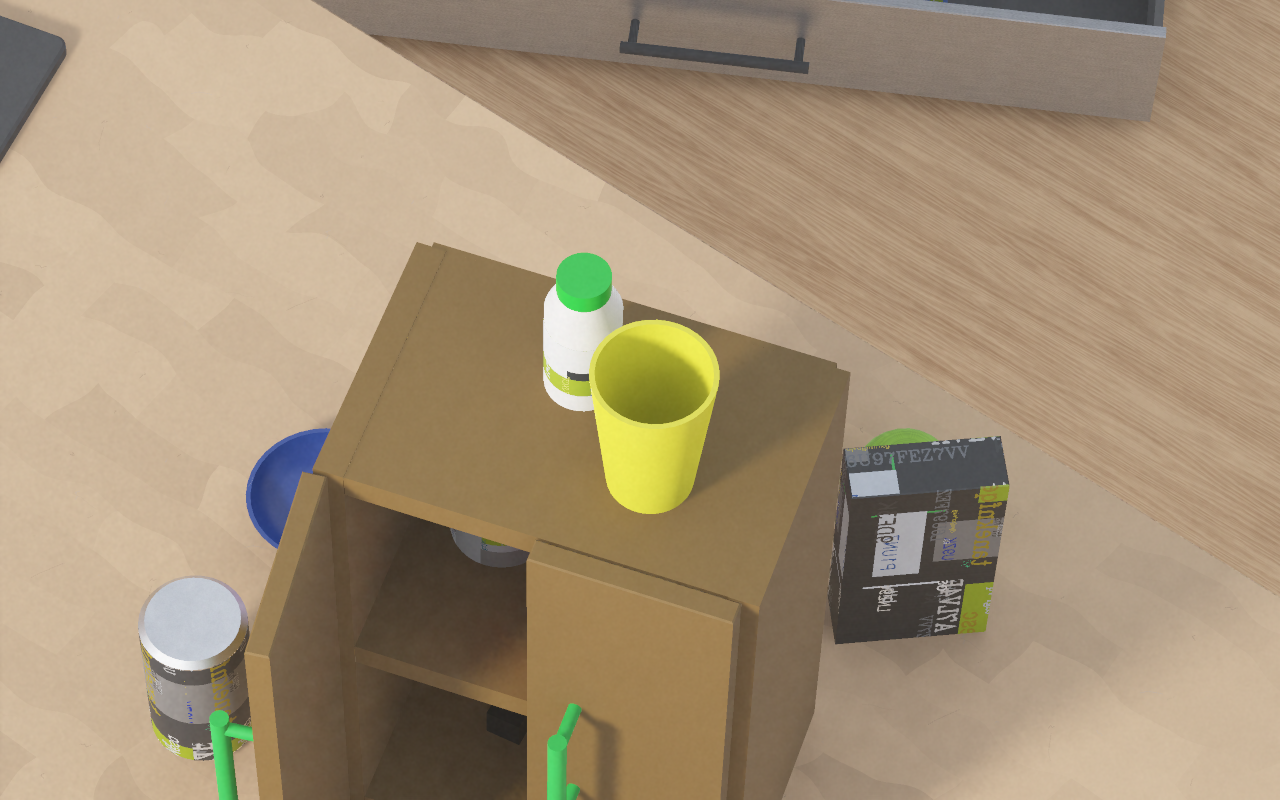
1. Please report the distance between the lens and the box at (917, 539). Measure in cm. Format: JSON
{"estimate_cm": 278}
2. Distance of the spot at pixel (263, 516) from the lens? Measure in cm. Format: JSON
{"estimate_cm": 291}
3. How much distance separates the camera from the bottle at (577, 326)? Measure in cm. Format: JSON
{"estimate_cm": 245}
4. Please tell me the depth of the can at (194, 662) as seen from the camera. Measure in cm. Format: JSON
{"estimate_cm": 273}
5. Say the depth of the spot at pixel (1246, 489). Measure in cm. Format: JSON
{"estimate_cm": 391}
6. Which is closer to where the photo was taken from, the cup at (652, 411) or the spot at pixel (963, 193)? Format: JSON
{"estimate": "cup at (652, 411)"}
7. camera to the spot at pixel (363, 792) distance pls
Measure in cm. Format: JSON
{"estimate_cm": 279}
